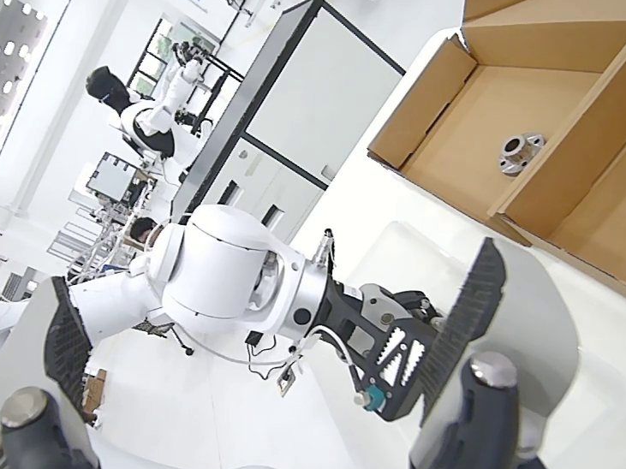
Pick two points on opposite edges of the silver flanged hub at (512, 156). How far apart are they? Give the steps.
Actual size ≈ 5.4 cm
Edge pixels: (500, 171), (533, 134)
Size in the image = √((533 − 500)² + (171 − 134)²) = 50 px
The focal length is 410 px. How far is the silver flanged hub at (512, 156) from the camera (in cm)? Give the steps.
Depth = focal length × actual size / size in the image = 410 × 5.4 / 50 = 44.3 cm
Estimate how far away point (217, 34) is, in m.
4.28
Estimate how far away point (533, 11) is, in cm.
49.1
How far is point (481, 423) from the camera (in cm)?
6.8
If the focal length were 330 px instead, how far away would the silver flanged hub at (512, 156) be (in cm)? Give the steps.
Depth = focal length × actual size / size in the image = 330 × 5.4 / 50 = 35.6 cm
